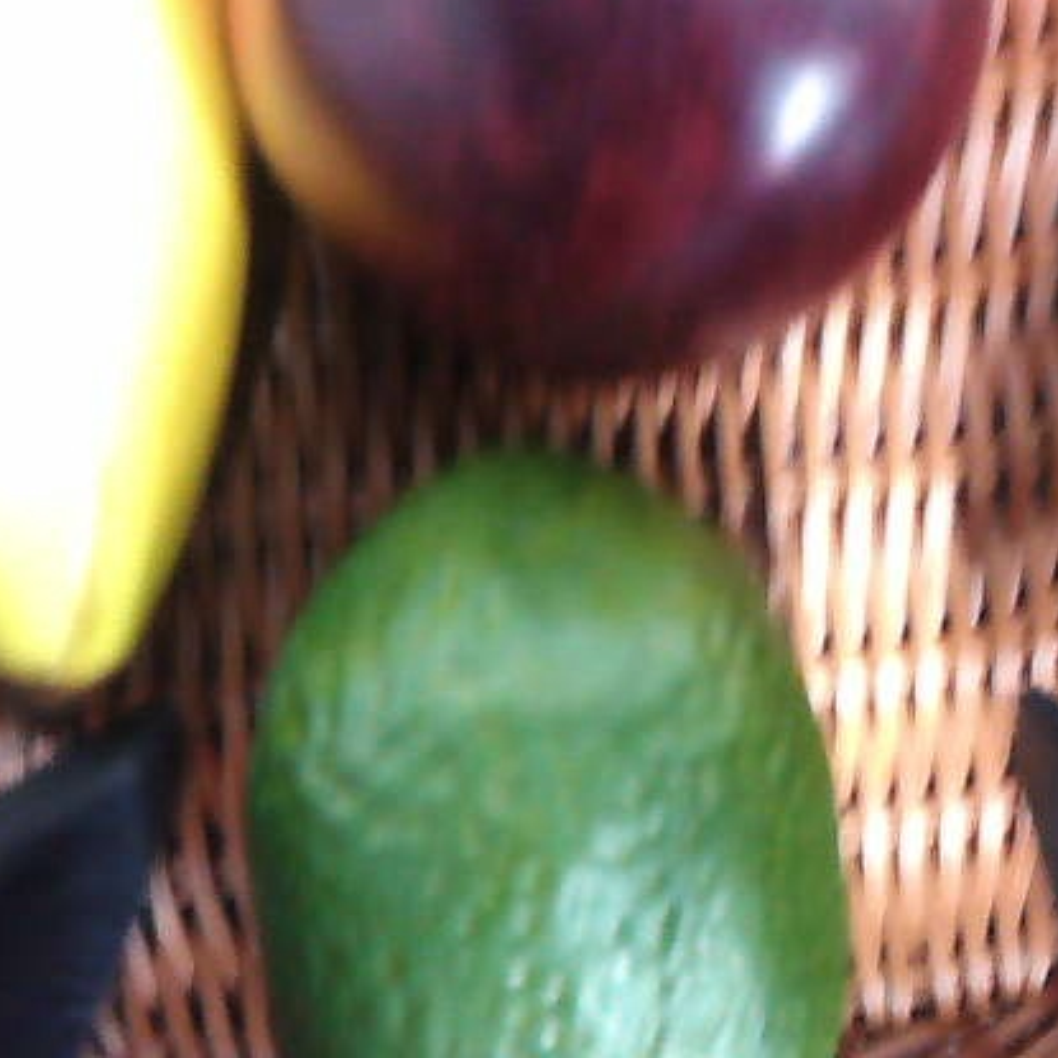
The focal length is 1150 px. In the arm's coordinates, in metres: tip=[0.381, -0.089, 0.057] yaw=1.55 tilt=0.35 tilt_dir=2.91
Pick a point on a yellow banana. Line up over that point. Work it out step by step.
Yellow banana: at (11, 220)
Going straight down, the gripper lands at: (609, 724)
Offset right in the picture ≈ -0.053 m
Offset up in the picture ≈ 0.050 m
Picture right, in the arm's axes = (cos(yaw), sin(yaw)) = (cos(1.55), sin(1.55)) = (0.021, 1.000)
Picture up, in the arm's axes = (-sin(yaw), cos(yaw)) = (-1.000, 0.021)
Move = offset right · picture right + offset up · picture up = -0.053 · (0.021, 1.000) + 0.050 · (-1.000, 0.021) = (-0.051, -0.052) m
Goal = tip + move = (0.381, -0.089) + (-0.051, -0.052) = (0.330, -0.141) m
Distance to move = √((-0.051)² + (-0.052)²) = 0.073 m
Lined up already (within 0.02 m)? 0.073 ≥ 0.02, so no
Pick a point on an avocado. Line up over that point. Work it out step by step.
Avocado: at (544, 778)
Going straight down, the gripper lands at: (609, 724)
Offset right in the picture ≈ -0.008 m
Offset up in the picture ≈ 0.003 m
Picture right, in the arm's axes = (cos(yaw), sin(yaw)) = (cos(1.55), sin(1.55)) = (0.021, 1.000)
Picture up, in the arm's axes = (-sin(yaw), cos(yaw)) = (-1.000, 0.021)
Move = offset right · picture right + offset up · picture up = -0.008 · (0.021, 1.000) + 0.003 · (-1.000, 0.021) = (-0.003, -0.008) m
Goal = tip + move = (0.381, -0.089) + (-0.003, -0.008) = (0.378, -0.097) m
Distance to move = √((-0.003)² + (-0.008)²) = 0.009 m
Lined up already (within 0.02 m)? 0.009 < 0.02, so yes
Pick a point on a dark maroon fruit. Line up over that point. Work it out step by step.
Dark maroon fruit: at (623, 77)
Going straight down, the gripper lands at: (609, 724)
Offset right in the picture ≈ -0.002 m
Offset up in the picture ≈ 0.056 m
Picture right, in the arm's axes = (cos(yaw), sin(yaw)) = (cos(1.55), sin(1.55)) = (0.021, 1.000)
Picture up, in the arm's axes = (-sin(yaw), cos(yaw)) = (-1.000, 0.021)
Move = offset right · picture right + offset up · picture up = -0.002 · (0.021, 1.000) + 0.056 · (-1.000, 0.021) = (-0.056, -0.001) m
Goal = tip + move = (0.381, -0.089) + (-0.056, -0.001) = (0.325, -0.090) m
Distance to move = √((-0.056)² + (-0.001)²) = 0.056 m
Lined up already (within 0.02 m)? 0.056 ≥ 0.02, so no
